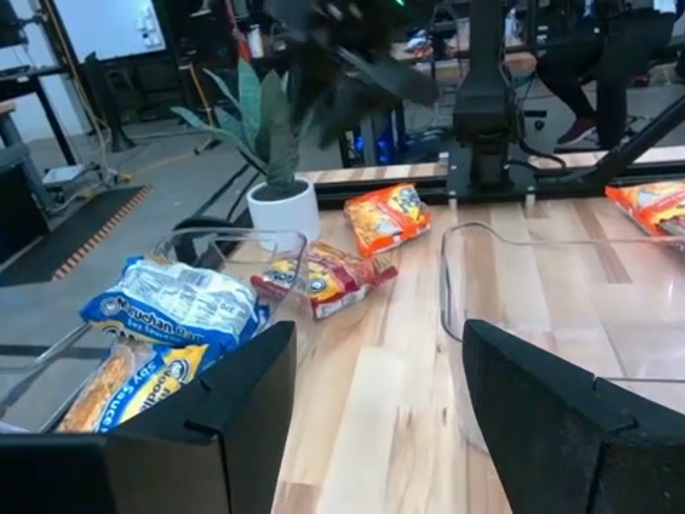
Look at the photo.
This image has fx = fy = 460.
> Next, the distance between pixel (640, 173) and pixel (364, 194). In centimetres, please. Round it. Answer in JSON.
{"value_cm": 42}
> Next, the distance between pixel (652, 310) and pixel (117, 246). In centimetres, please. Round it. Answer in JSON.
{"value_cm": 288}
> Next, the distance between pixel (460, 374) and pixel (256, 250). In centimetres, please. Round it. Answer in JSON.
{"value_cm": 38}
